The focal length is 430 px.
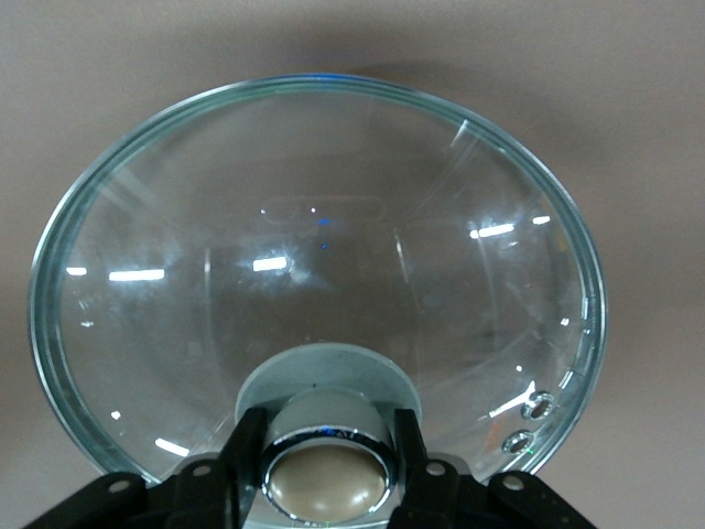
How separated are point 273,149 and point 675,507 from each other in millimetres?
379

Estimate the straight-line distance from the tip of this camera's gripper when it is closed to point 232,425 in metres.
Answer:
0.099

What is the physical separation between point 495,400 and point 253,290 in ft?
0.470

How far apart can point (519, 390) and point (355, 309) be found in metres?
0.099

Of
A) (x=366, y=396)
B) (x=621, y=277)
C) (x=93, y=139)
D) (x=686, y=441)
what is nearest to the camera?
(x=366, y=396)

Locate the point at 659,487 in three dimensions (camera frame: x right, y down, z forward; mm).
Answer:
(216, 156, 302)

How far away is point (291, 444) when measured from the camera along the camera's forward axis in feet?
0.425

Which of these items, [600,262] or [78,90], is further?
[600,262]

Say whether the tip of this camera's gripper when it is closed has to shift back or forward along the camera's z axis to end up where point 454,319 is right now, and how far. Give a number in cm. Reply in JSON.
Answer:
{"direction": "forward", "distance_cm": 5.3}

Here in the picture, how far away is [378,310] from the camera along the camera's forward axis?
0.217 m

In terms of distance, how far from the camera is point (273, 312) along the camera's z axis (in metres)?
0.216

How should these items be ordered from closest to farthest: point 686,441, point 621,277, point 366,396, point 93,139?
point 366,396 → point 93,139 → point 621,277 → point 686,441

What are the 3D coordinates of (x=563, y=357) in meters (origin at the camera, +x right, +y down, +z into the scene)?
(0.103, 0.044, 0.211)

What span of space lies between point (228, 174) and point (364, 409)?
0.111 m

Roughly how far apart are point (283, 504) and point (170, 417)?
5.24 inches

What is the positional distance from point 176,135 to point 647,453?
33.9cm

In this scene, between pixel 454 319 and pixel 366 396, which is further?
pixel 454 319

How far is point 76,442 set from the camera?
7.04 inches

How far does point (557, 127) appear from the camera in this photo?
6.68 inches

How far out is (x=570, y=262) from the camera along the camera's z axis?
193 mm

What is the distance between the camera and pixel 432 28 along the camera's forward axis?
15.2cm

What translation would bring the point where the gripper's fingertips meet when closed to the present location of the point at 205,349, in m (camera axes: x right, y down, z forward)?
(-0.069, -0.020, 0.060)

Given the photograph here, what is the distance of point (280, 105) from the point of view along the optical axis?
0.167 m

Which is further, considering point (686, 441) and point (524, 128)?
point (686, 441)

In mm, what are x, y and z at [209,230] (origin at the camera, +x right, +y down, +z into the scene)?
(-66, -17, 194)

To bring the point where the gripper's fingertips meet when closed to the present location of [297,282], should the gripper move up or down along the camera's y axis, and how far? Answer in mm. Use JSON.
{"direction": "up", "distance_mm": 56}

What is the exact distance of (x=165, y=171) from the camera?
0.179 m
